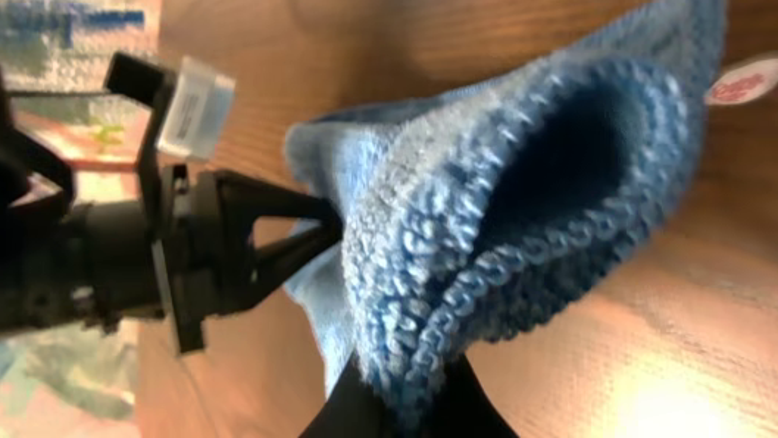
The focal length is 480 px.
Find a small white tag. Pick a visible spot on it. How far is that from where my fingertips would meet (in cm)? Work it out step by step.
Where the fingertips would meet: pixel (397, 346), depth ≈ 9.5 cm
Small white tag: pixel (753, 77), depth ≈ 13.7 cm
Ahead = object depth − fingertip depth = 13.7 − 9.5 = 4.2 cm
Right of the fingertips ≈ 10.3 cm
Down from the fingertips ≈ -6.2 cm
Distance = √(ahead² + right² + down²) = √(4.2² + 10.3² + (-6.2)²) = 12.7 cm
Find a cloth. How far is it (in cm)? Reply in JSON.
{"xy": [459, 232], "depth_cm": 7.6}
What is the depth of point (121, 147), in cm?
103.4
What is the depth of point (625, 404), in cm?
16.1
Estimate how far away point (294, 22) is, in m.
0.384
